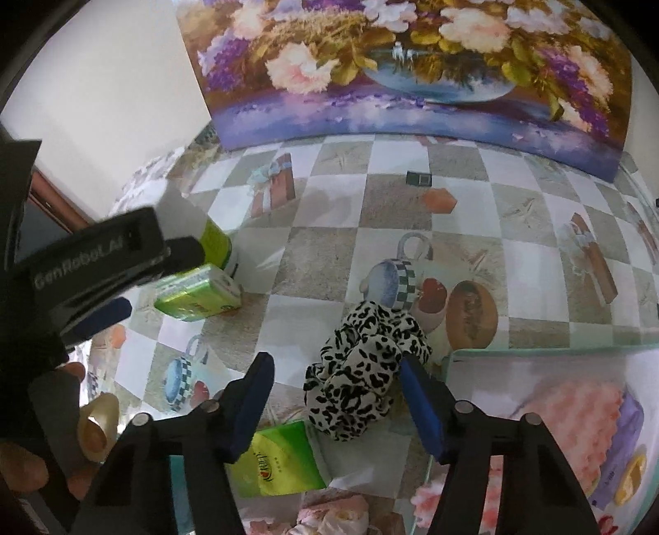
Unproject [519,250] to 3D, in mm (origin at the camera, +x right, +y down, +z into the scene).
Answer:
(152, -32, 165)

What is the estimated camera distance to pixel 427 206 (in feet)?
0.662

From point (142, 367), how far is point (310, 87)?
367 millimetres

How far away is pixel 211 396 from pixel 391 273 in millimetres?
176

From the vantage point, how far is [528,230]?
16.9 cm

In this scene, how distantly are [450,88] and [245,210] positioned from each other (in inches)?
10.50

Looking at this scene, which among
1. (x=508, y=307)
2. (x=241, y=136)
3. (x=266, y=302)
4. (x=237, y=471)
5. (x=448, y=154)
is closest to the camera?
(x=237, y=471)

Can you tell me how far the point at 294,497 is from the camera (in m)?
0.134

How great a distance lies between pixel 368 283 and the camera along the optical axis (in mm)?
187

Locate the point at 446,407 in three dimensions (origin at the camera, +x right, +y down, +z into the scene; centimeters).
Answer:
(3.9, 4.1, 7.5)

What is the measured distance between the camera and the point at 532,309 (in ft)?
0.481

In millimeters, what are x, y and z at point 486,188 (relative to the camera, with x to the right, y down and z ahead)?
(145, -97, 196)

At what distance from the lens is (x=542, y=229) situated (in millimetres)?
166

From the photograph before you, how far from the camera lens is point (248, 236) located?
236mm

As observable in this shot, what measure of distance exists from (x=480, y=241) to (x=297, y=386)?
0.180 m

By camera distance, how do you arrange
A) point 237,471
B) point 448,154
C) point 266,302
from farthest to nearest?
1. point 448,154
2. point 266,302
3. point 237,471

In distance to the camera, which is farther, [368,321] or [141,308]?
[141,308]

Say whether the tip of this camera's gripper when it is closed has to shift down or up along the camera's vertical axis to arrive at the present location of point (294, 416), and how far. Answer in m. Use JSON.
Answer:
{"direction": "down", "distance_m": 0.052}

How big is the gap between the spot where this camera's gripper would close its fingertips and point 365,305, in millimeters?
45

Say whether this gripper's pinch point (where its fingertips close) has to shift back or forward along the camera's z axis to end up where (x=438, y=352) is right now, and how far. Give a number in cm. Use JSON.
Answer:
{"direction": "forward", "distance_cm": 2.7}

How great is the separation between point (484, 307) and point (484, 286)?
0.016 metres

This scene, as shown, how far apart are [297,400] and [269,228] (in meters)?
0.158

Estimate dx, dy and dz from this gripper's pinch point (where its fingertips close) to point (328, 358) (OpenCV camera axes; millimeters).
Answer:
(-5, 3, 15)

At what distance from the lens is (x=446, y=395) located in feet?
0.268

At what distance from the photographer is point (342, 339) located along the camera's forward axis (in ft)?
0.495

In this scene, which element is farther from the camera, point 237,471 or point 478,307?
point 478,307

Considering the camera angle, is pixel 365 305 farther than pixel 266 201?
No
